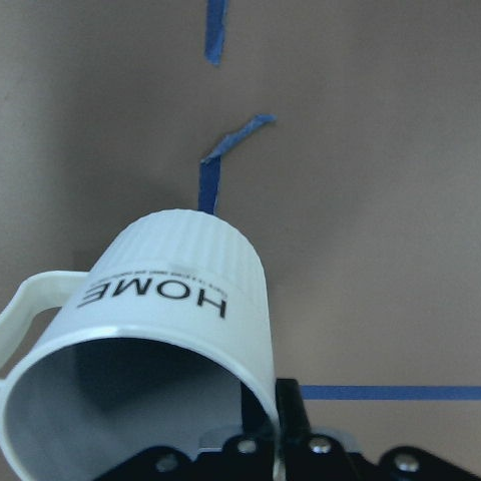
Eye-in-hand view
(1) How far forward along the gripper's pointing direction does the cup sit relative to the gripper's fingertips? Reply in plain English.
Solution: The cup is 0.9 cm ahead.
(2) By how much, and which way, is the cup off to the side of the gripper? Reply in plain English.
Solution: I'd say 6.7 cm to the left.
